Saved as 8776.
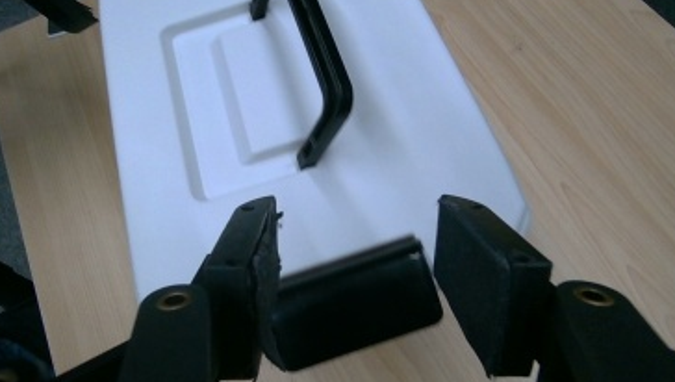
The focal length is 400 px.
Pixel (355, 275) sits 16 cm from the camera.
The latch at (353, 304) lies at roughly 15 cm from the camera.
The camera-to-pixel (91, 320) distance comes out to 31 cm.
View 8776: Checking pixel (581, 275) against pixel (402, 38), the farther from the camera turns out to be pixel (581, 275).
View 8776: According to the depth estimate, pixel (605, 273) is 30 cm from the camera.
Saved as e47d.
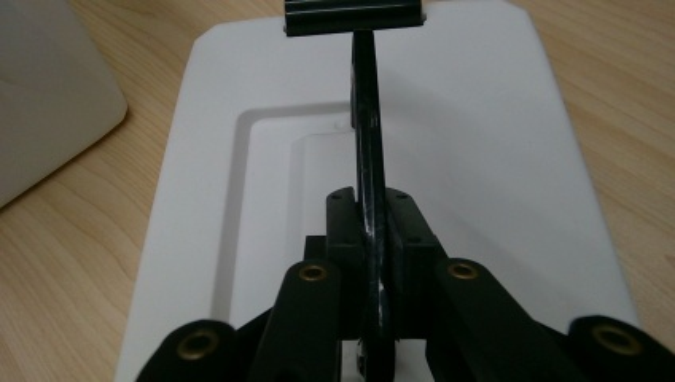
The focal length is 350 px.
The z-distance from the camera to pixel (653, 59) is 18 cm.
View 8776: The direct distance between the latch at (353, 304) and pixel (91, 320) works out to 26 cm.
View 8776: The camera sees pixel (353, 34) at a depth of 21 cm.
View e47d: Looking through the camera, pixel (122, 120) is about 22 cm away.
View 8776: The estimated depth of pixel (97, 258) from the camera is 32 cm.
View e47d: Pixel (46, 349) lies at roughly 18 cm from the camera.
